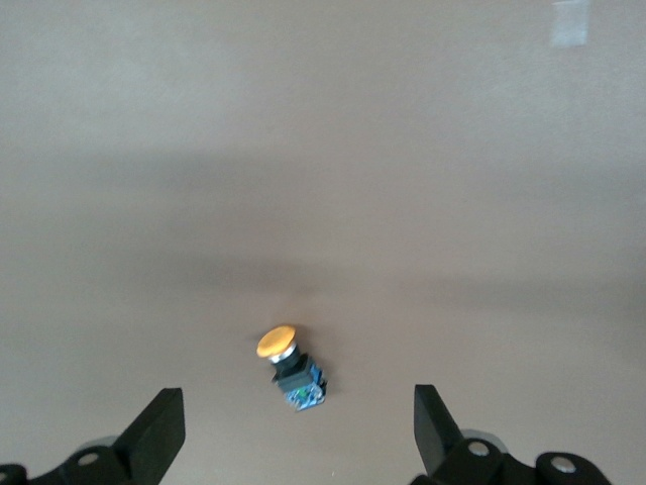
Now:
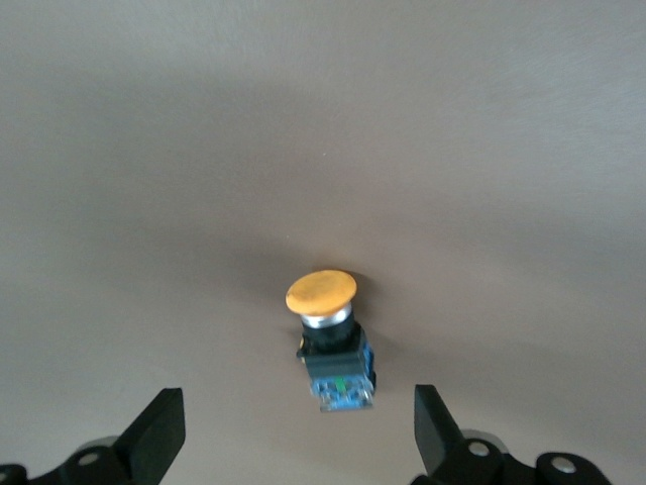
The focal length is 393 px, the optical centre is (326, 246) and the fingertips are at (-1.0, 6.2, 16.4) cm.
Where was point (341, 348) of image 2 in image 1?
[295, 370]
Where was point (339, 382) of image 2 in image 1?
[302, 391]
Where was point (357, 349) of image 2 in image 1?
[305, 368]
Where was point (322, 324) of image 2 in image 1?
[280, 359]
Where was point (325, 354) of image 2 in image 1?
[287, 376]
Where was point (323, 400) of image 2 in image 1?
[295, 405]
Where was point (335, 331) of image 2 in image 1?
[289, 361]
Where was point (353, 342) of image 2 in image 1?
[302, 365]
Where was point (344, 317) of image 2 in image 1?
[292, 351]
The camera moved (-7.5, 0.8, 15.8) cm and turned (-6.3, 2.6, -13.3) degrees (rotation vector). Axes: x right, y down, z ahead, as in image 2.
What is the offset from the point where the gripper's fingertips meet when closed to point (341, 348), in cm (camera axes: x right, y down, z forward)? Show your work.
Same point in image 1: (295, 370)
Lens distortion: small
Without the rotation = (295, 370) rotated by (6.3, -2.6, 13.3) degrees = (256, 313)
Shift in x = 256 - 341 = -85 px
Pixels from centre = 256 - 326 = -70 px
Depth = (focal length · move right - pixels from centre · move ahead) / shift = (393 · (-7.5) - (-70) · 15.8) / (-85) = (-2947.5 - (-1106)) / (-85) = -1841.5 / (-85) = 21.7 cm
Right of the camera = (x - centre x) · depth / focal length = (341 - 326) · 21.7 / 393 = 0.8 cm
Down from the camera = (y - centre y) · depth / focal length = (348 - 246) · 21.7 / 393 = 5.6 cm
Offset = (right, down, depth) - fingertips = (0.8, 5.6, 21.7) - (-1.0, 6.2, 16.4) = (1.8, -0.6, 5.3) cm
Between the fingers? no
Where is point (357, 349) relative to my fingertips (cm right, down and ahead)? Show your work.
Same point in image 1: (305, 368)
Lens distortion: small
Without the rotation = (305, 368) rotated by (6.3, -2.6, 13.3) degrees = (266, 313)
Shift in x = 266 - 357 = -91 px
Pixels from centre = 266 - 326 = -60 px
Depth = (focal length · move right - pixels from centre · move ahead) / shift = (393 · (-7.5) - (-60) · 15.8) / (-91) = (-2947.5 - (-948)) / (-91) = -1999.5 / (-91) = 22.0 cm
Right of the camera = (x - centre x) · depth / focal length = (357 - 326) · 22.0 / 393 = 1.7 cm
Down from the camera = (y - centre y) · depth / focal length = (349 - 246) · 22.0 / 393 = 5.8 cm
Offset = (right, down, depth) - fingertips = (1.7, 5.8, 22.0) - (-1.0, 6.2, 16.4) = (2.7, -0.4, 5.6) cm
Between the fingers? no
